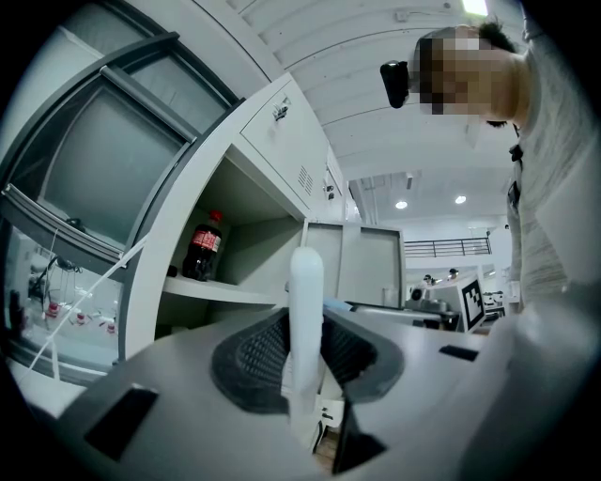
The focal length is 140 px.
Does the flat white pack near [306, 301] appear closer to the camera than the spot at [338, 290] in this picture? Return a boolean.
True
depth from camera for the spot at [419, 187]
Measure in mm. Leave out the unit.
3791
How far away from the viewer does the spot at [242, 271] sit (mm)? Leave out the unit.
446
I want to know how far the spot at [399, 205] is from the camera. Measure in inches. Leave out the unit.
190.7
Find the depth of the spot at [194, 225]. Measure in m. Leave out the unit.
0.457
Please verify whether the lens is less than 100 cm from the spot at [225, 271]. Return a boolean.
True
